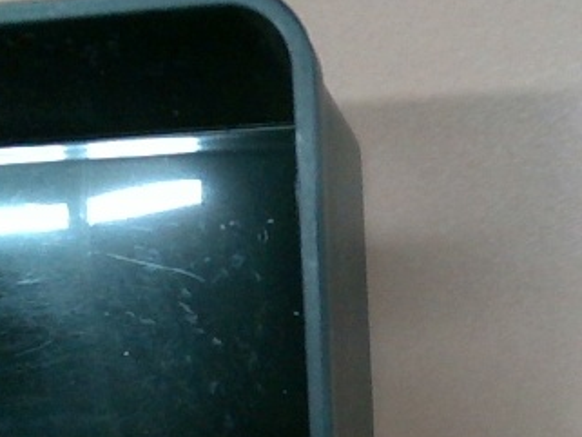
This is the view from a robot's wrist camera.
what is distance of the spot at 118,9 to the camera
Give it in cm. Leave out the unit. 11.9
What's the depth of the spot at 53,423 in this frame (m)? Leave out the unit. 0.216
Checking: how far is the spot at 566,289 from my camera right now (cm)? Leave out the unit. 19.9
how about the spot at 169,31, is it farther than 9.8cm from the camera yes
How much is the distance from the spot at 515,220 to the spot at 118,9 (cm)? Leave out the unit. 13.0
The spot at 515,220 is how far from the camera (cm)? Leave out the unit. 20.3
